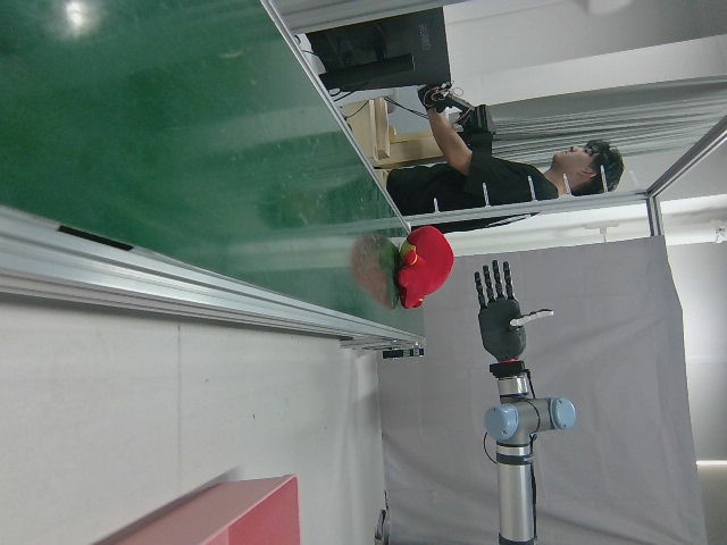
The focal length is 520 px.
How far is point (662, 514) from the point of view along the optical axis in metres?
1.510

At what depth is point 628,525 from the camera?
1.525m

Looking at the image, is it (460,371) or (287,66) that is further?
(460,371)

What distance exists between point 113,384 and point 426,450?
1.351 meters

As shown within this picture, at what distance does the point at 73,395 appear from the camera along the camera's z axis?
1.523 ft

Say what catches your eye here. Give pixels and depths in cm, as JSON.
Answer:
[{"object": "person", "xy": [501, 176], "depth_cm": 190.2}, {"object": "red plush toy", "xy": [422, 262], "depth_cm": 108.9}]

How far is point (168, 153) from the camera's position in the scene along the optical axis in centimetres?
28.2

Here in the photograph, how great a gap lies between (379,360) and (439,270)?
28.61 inches

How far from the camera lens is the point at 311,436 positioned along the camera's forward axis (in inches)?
41.92

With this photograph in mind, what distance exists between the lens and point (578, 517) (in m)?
1.558

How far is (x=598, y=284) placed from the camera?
1633mm

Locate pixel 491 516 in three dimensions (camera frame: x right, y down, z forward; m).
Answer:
(0.391, 0.758, 1.625)

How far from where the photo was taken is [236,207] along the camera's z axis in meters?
0.360

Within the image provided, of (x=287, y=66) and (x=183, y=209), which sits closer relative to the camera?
(x=183, y=209)

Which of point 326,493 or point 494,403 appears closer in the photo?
point 326,493

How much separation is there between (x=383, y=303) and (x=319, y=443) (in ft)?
1.314

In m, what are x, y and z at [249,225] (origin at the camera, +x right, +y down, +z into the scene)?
(-0.084, -0.034, 0.380)

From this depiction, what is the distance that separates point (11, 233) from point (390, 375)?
63.94 inches
